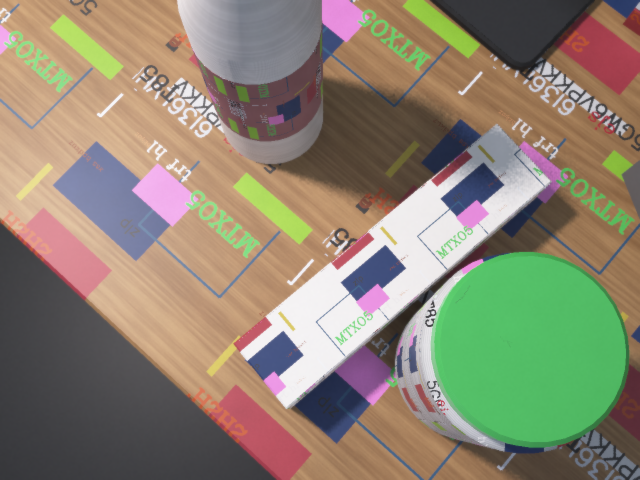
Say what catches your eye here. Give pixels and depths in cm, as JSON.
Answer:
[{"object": "box", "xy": [391, 266], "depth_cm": 40.3}]

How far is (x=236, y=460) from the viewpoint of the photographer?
1.009 metres

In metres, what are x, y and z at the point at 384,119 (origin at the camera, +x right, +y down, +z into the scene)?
(0.038, -0.070, 0.461)

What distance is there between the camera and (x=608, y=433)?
1.387 feet

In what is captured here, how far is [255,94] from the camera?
354 millimetres

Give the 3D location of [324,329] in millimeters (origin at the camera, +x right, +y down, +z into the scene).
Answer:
(2, 45, 396)

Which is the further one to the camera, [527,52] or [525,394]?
[527,52]

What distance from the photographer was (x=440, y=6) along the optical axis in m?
0.470

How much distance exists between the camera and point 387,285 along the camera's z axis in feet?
1.314

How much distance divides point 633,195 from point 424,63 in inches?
5.58

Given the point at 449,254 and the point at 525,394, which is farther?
the point at 449,254

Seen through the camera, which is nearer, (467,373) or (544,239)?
(467,373)

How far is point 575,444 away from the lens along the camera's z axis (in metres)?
0.422

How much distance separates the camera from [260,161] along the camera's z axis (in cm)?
45.3

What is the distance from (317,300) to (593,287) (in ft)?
0.486

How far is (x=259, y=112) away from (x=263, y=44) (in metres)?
0.065

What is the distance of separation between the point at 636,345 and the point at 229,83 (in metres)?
0.263

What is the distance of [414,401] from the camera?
376 mm
